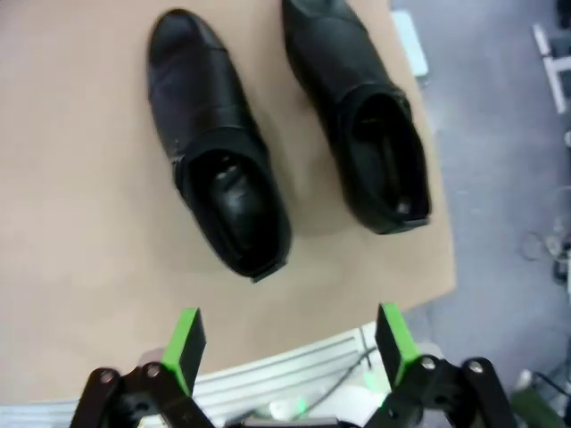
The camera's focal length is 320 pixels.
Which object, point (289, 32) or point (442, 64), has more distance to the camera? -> point (442, 64)
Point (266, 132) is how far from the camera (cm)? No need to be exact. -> ~32 cm
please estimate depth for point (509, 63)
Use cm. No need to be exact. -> ~122 cm
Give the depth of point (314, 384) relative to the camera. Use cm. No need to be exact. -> ~54 cm
